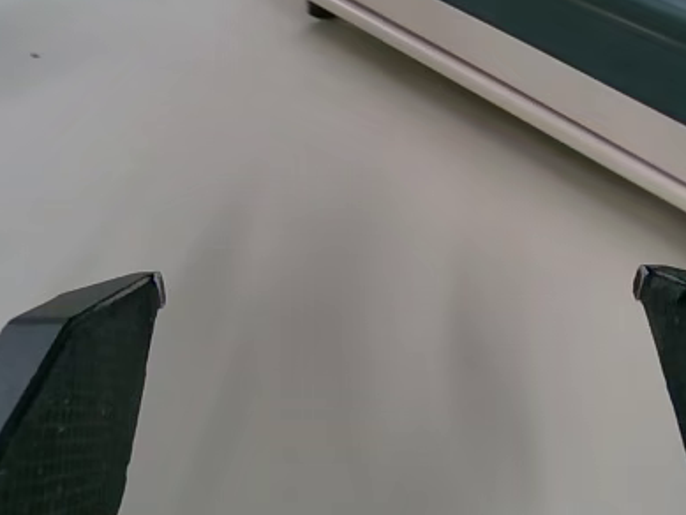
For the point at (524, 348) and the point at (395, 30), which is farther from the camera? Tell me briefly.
The more distant is the point at (395, 30).
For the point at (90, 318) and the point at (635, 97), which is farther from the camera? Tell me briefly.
The more distant is the point at (635, 97).
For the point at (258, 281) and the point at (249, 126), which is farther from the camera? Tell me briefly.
The more distant is the point at (249, 126).
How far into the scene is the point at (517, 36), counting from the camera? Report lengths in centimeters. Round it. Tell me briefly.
Roughly 25 centimeters.
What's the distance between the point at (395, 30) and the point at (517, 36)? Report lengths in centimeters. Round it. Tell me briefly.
Around 6 centimeters.
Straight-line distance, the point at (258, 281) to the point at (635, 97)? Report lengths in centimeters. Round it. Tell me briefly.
About 13 centimeters, straight-line.
